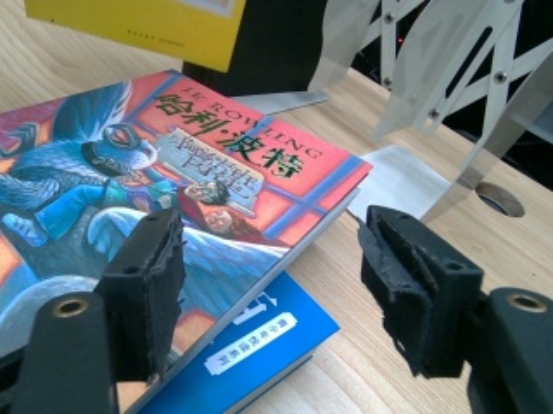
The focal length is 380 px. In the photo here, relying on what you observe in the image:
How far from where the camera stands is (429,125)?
38.4cm

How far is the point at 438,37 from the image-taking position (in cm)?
33.3

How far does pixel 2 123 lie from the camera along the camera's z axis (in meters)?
0.18

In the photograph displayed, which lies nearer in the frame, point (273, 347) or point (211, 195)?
point (273, 347)

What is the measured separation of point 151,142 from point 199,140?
28mm

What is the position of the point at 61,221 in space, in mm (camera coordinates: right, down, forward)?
(-92, 6, 153)

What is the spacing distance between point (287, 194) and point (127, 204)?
0.259 feet

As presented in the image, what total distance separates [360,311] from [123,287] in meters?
0.19

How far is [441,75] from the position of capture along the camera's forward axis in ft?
1.18

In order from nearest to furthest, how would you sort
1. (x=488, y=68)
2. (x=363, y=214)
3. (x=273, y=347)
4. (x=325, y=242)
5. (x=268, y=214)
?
(x=273, y=347) < (x=268, y=214) < (x=325, y=242) < (x=363, y=214) < (x=488, y=68)

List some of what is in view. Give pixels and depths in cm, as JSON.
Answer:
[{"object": "folding metal rack", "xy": [474, 78], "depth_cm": 34.5}]

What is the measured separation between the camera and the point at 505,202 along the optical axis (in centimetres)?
37.8

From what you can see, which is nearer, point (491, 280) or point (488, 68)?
point (491, 280)

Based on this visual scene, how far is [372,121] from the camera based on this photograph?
1.383ft

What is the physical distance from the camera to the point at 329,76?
0.42 m

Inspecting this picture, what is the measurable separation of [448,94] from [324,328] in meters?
0.29

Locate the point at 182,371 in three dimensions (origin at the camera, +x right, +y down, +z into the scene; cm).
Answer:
(-3.6, 6.3, 14.1)

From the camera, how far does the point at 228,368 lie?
0.482 ft
